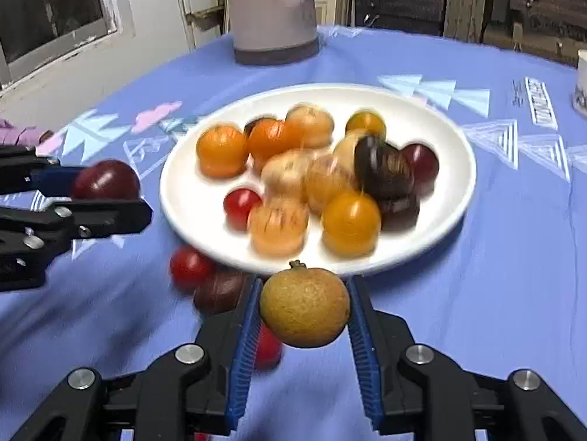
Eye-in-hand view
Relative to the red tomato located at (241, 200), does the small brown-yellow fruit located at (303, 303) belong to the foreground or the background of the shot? The foreground.
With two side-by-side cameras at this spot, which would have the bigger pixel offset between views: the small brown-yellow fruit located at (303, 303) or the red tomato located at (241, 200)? The small brown-yellow fruit.
